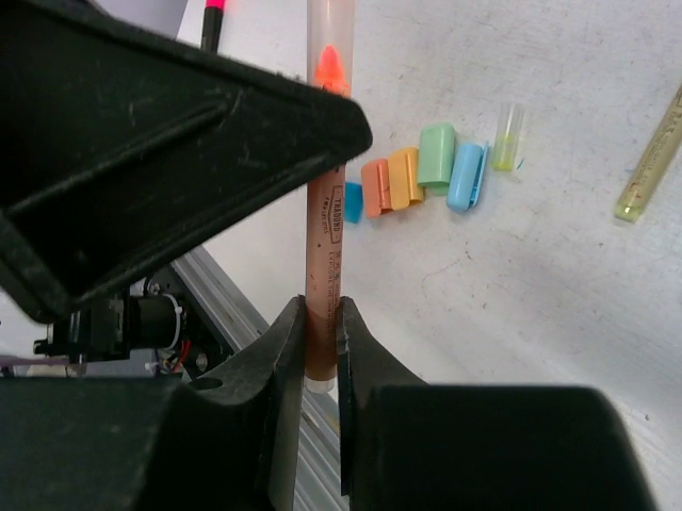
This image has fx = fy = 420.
In this photo, of the surface at 634,428 and the surface at 319,108, the more distant one is the surface at 634,428.
In this photo, of the surface at 635,21 and the surface at 225,237, the more distant one is the surface at 225,237.
In this photo, of the surface at 334,475 and the surface at 115,332, the more distant one is the surface at 115,332.
The z-distance from the camera to the surface at 597,278 is 21.7 cm.
The 3D distance between the surface at 225,237 and the surface at 635,21 comes to 39.1 cm.
distance from the surface at 115,332 to the surface at 319,108 is roughly 39.8 cm
